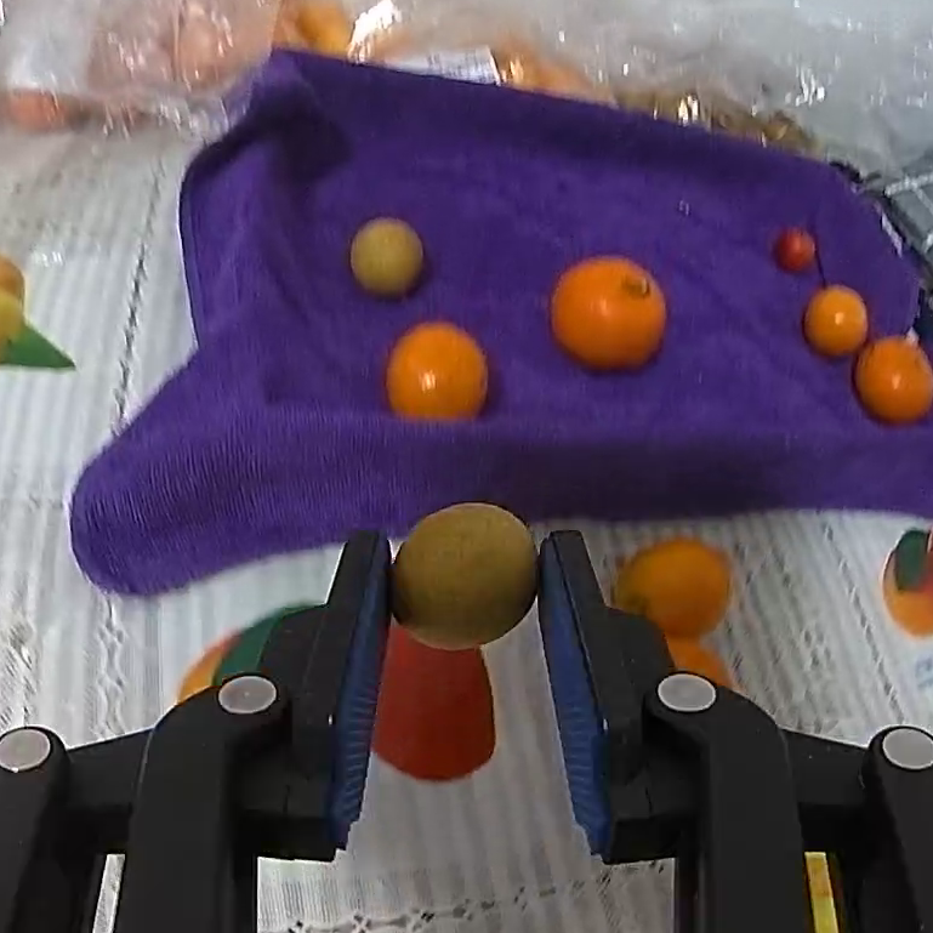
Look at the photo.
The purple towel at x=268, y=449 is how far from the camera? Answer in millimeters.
around 184mm
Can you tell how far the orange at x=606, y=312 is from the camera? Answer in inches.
around 10.1in
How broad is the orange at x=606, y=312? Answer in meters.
around 0.041m
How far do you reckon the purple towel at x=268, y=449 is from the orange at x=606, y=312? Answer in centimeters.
around 12.8cm
